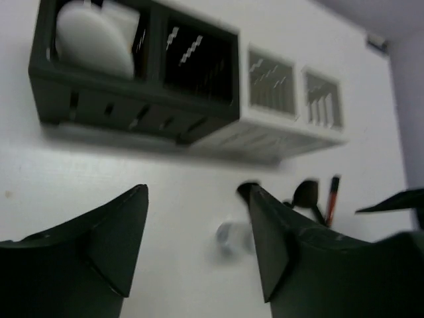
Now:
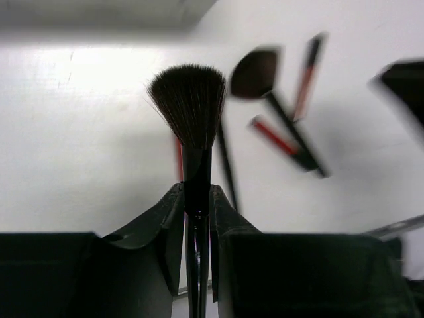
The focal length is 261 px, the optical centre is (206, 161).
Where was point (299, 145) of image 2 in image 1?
hidden
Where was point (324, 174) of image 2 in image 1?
hidden
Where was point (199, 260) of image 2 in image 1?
moved
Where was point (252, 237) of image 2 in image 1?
on the gripper
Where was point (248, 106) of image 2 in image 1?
[303, 214]
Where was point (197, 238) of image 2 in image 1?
moved
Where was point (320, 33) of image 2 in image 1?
[336, 174]
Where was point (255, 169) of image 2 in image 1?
hidden
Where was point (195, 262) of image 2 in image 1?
moved
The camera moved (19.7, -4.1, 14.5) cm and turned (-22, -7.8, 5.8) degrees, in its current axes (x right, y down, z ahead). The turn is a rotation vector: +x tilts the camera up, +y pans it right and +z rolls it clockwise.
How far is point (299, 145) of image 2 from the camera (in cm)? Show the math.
Same point in image 1: hidden, so can't triangulate
Estimated depth ≈ 34.4 cm
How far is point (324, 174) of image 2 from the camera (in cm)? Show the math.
Same point in image 1: hidden, so can't triangulate
Estimated depth ≈ 37.0 cm
